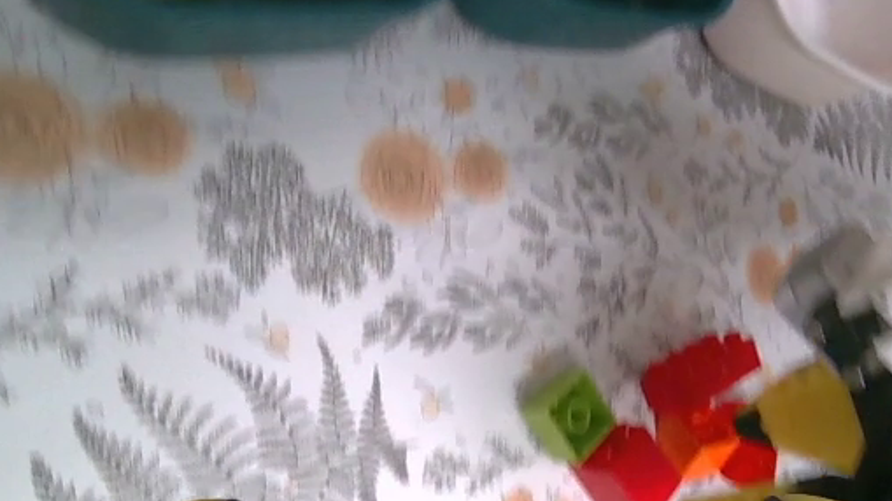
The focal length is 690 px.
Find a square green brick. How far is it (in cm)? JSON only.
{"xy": [566, 414], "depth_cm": 31.5}
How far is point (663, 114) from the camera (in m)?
0.41
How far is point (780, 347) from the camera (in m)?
0.44
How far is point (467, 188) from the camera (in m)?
0.33
